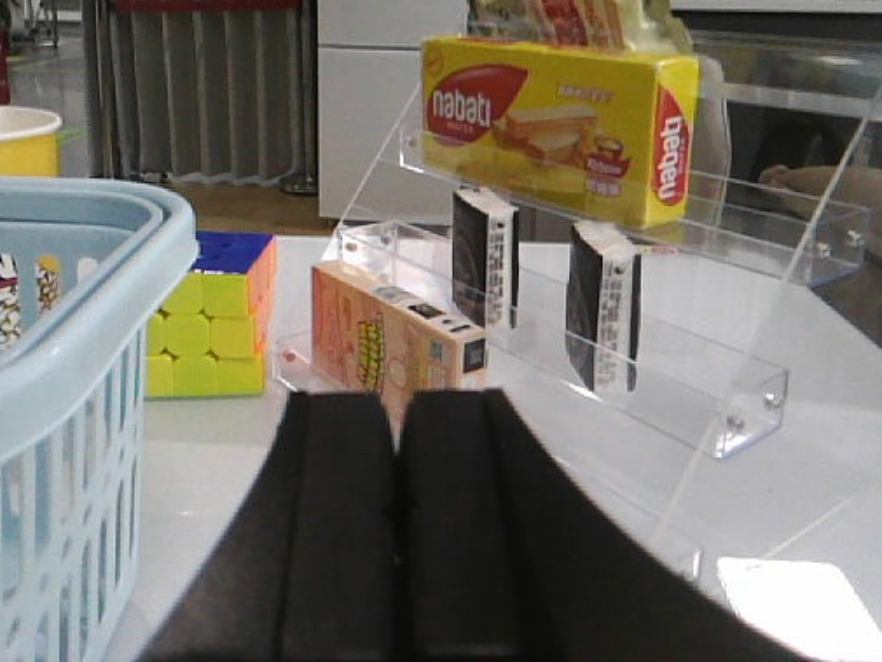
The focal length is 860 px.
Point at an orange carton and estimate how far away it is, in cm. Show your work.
Pixel: (582, 130)
Endpoints: (549, 202), (562, 47)
Size in the image = √((562 − 549)² + (202 − 47)²) = 156 px
Physical size ≈ 9.2 cm
Distance = focal length × physical size ÷ size in the image = 860 × 9.2 ÷ 156 = 50.7 cm
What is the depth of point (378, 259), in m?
0.588
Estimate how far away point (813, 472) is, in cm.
50.8
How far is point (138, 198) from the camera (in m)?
0.378
